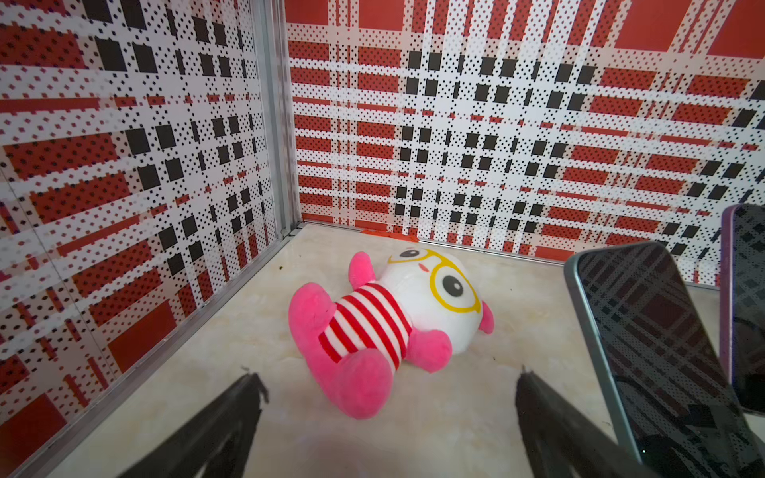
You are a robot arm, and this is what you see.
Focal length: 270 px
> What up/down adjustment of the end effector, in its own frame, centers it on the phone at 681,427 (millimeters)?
For the arm to point straight at the phone at 681,427, its up/down shift in the gripper's own frame is 40 millimeters down.
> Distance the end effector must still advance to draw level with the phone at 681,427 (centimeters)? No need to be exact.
Around 1 centimeter.
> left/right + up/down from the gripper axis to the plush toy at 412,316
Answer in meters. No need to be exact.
Move 0.02 meters to the right and 0.08 meters down.
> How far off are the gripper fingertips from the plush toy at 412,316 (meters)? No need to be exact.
Around 0.15 meters.
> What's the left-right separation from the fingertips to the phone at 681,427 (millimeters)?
Right by 135 millimeters.
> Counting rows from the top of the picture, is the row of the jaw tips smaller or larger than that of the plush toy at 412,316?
The row number is larger for the jaw tips.
